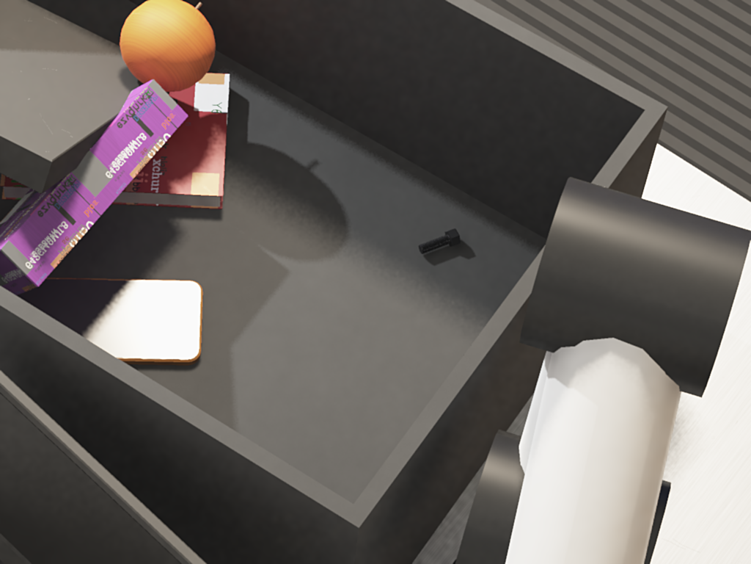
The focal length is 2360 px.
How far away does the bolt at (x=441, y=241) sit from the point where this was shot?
About 185 cm.
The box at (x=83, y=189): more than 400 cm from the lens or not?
No.
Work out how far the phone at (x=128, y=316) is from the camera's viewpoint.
About 180 cm.
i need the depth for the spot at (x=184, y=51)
About 180 cm.
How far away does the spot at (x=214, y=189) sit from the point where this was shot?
About 185 cm.
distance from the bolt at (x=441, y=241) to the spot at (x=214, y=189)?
About 18 cm.
